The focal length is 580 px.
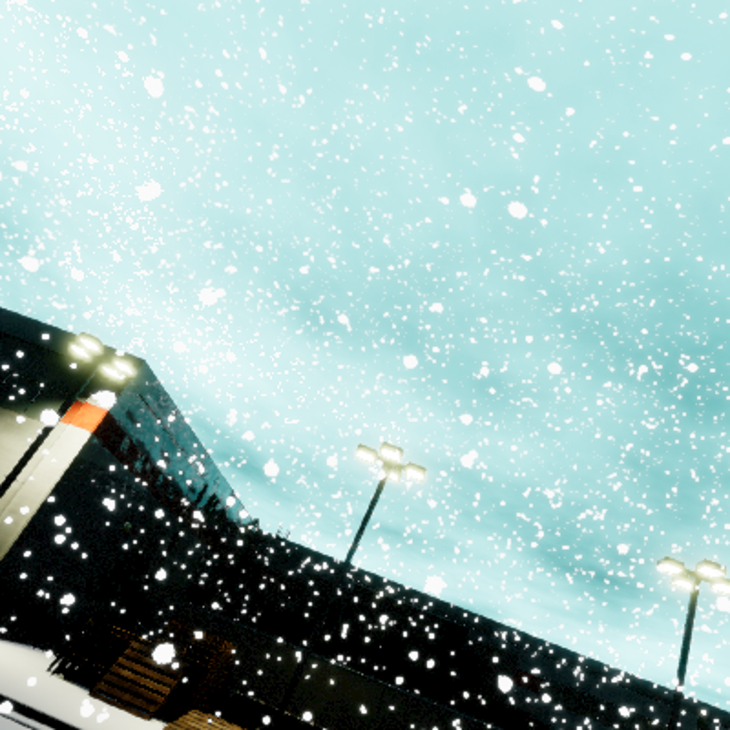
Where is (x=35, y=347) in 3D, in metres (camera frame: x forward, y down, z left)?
(25.17, -0.38, 12.89)

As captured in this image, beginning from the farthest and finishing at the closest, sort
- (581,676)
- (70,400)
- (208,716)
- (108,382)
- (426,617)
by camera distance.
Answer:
(581,676)
(426,617)
(108,382)
(70,400)
(208,716)

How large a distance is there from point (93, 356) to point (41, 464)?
466 centimetres

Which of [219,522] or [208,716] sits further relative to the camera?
[219,522]

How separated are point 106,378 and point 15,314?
509 centimetres

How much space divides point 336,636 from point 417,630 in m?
4.10

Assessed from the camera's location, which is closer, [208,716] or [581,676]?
[208,716]

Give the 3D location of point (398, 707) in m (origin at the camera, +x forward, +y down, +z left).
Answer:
(22.61, 14.34, -1.40)

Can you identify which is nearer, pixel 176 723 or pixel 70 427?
pixel 176 723

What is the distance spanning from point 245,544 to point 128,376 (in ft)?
70.9

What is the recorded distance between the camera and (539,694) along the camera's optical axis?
117 feet

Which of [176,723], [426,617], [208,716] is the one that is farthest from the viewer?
[426,617]

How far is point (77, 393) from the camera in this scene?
21.7 metres

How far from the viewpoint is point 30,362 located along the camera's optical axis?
24794mm

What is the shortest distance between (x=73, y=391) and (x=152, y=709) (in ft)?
36.3

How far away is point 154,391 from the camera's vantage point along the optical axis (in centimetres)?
2557

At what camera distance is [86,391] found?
78.6 feet

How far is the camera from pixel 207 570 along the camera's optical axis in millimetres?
36852

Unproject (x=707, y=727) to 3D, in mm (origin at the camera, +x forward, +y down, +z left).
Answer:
(33556, 24067, -22657)

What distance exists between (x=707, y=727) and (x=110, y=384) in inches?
1608

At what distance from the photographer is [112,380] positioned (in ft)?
78.5

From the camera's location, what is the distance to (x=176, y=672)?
56.7ft

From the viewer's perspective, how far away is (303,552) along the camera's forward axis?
136 ft
